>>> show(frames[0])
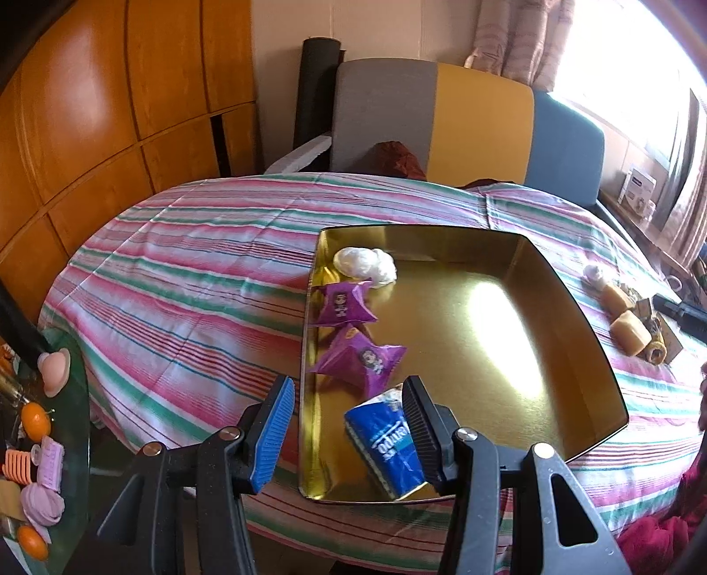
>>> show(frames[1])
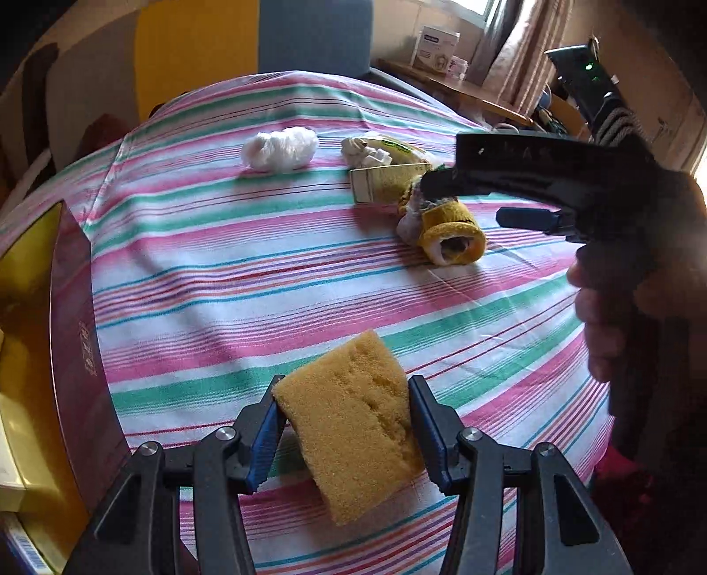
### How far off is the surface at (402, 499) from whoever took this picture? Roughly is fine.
0.11 m.

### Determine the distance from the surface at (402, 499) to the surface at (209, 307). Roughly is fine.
0.15 m.

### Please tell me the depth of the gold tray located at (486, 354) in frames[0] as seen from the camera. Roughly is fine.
0.24 m.

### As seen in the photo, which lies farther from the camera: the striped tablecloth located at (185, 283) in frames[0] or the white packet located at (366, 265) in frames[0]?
The striped tablecloth.

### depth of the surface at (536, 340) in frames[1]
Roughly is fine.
0.18 m.

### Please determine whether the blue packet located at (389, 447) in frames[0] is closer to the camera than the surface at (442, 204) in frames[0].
Yep.

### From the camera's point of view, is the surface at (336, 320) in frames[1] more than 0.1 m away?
Yep.

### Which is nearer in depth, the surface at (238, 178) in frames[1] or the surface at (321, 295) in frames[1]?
The surface at (321, 295) in frames[1].

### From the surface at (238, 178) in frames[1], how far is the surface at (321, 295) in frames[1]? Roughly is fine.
0.15 m.

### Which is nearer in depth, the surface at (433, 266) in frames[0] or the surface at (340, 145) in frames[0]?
The surface at (433, 266) in frames[0].

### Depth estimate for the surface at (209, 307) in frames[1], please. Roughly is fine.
0.15 m.

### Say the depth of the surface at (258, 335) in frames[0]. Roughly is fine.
0.26 m.

